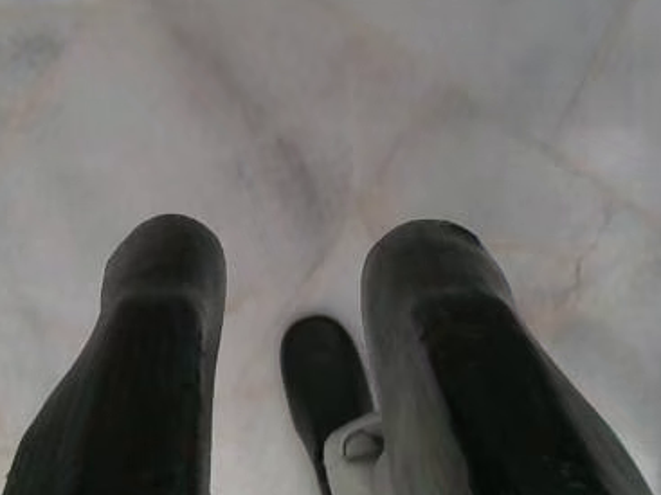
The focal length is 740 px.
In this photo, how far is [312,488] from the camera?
633mm

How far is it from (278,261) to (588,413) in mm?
565

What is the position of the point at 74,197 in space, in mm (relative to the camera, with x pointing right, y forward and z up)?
(-225, 623, 44)

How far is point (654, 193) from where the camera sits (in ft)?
2.157

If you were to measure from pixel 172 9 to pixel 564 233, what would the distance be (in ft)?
1.281

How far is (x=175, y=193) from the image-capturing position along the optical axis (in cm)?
62.8

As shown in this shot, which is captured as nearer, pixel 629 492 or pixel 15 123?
pixel 629 492

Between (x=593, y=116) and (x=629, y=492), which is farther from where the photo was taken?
(x=593, y=116)

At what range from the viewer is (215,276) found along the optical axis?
0.323ft

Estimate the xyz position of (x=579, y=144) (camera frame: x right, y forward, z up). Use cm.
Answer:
(21.0, 65.3, 8.8)

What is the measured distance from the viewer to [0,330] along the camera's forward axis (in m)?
0.619

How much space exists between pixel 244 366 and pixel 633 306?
333 mm

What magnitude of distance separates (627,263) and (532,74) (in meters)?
0.180

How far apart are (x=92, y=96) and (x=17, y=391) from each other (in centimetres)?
26.8

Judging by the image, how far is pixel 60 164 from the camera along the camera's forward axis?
2.041ft

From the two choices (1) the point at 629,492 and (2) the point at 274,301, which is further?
(2) the point at 274,301

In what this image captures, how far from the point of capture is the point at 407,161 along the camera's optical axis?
2.105 feet

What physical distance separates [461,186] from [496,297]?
57.4cm

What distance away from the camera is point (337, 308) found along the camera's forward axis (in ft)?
2.087

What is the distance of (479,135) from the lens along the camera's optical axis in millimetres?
646

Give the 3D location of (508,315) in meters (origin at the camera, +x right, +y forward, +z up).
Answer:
(0.018, 0.078, -0.007)
